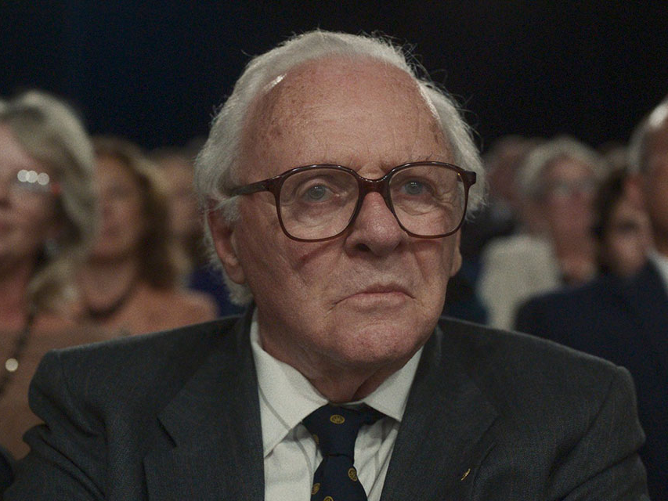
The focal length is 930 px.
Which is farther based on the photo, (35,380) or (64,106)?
(64,106)

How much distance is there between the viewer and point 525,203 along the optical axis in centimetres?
529

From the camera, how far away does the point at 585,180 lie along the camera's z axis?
496cm

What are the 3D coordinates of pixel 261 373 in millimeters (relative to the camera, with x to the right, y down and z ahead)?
(-129, 220, 1677)

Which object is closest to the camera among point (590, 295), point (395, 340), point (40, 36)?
point (395, 340)

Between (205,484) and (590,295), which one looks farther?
(590,295)

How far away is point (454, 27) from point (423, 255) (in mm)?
6681

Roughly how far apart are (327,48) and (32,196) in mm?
1534

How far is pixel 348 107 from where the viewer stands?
4.98 feet

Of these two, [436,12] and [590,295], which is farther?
[436,12]

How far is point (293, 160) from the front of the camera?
152 centimetres

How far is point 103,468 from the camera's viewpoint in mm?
1589

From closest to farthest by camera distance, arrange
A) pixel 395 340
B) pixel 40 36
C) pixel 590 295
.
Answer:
pixel 395 340
pixel 590 295
pixel 40 36

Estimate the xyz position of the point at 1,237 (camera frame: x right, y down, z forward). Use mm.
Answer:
(-1002, -39, 2835)

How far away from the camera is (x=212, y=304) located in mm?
4381

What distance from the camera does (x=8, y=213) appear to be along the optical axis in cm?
282

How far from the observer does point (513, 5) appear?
7983 millimetres

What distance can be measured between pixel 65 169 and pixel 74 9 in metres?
4.79

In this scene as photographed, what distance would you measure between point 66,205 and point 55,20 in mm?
4328

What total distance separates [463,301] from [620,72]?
515 centimetres

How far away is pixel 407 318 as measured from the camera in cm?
149

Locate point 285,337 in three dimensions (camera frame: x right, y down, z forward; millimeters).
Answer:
(-84, 150, 1624)

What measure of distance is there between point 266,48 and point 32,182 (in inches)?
217
